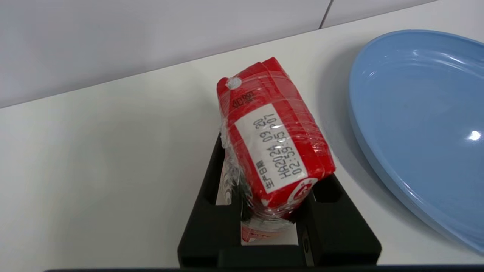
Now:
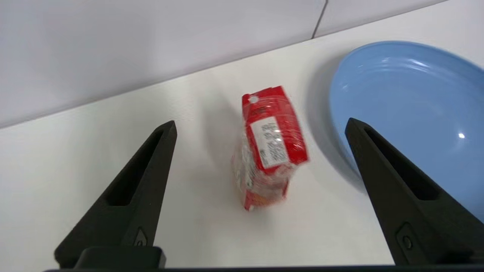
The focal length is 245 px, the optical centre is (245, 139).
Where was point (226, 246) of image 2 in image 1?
out of view
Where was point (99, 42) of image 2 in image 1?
out of view
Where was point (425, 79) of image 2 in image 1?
[460, 77]
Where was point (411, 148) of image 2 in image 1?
[455, 162]
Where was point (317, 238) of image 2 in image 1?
out of view
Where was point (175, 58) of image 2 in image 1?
[147, 40]
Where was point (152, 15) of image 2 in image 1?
out of view
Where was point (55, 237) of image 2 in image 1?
out of view
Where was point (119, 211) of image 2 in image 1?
on the gripper
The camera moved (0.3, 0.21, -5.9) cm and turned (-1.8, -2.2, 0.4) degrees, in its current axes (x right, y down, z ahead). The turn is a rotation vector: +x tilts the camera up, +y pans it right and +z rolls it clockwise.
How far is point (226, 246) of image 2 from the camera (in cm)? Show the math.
Match in image 1: out of view, so can't triangulate
Depth by eye ≈ 18.1 cm
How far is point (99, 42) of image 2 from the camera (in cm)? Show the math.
Match in image 1: out of view, so can't triangulate
Depth by eye ≈ 19.0 cm
